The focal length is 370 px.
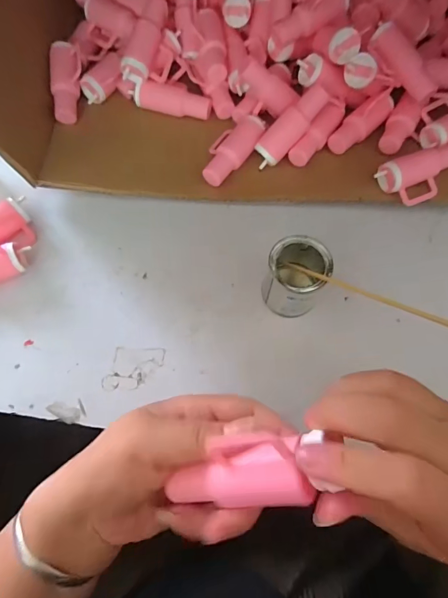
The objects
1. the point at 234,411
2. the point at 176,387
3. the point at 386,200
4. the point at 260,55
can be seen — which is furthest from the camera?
the point at 260,55

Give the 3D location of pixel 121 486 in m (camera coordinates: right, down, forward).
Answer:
(-0.052, 0.095, 0.188)

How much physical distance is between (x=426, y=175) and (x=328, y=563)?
37.8cm

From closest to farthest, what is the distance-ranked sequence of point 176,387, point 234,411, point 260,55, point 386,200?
point 234,411
point 176,387
point 386,200
point 260,55

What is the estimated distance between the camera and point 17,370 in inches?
12.93

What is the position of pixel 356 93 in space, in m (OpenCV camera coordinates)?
(0.145, -0.224, 0.406)

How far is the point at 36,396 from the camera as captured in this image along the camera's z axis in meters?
0.321

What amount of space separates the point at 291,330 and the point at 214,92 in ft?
0.894

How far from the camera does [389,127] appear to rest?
15.32 inches

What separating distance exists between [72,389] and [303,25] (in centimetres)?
41.4

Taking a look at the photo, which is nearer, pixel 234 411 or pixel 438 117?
pixel 234 411

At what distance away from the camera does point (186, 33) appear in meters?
0.414

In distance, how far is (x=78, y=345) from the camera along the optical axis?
0.339 meters

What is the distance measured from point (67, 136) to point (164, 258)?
0.587ft

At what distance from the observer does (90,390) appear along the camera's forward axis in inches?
12.70

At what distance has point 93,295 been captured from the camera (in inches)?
14.02

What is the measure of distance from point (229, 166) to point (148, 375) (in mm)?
221

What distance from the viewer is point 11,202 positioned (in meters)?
0.360

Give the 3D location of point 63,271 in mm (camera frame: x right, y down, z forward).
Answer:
(-157, -26, 365)

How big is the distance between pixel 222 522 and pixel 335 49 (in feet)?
1.328

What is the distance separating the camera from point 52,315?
34.9 centimetres

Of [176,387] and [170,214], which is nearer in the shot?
[176,387]

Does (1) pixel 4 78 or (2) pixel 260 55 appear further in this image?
(2) pixel 260 55
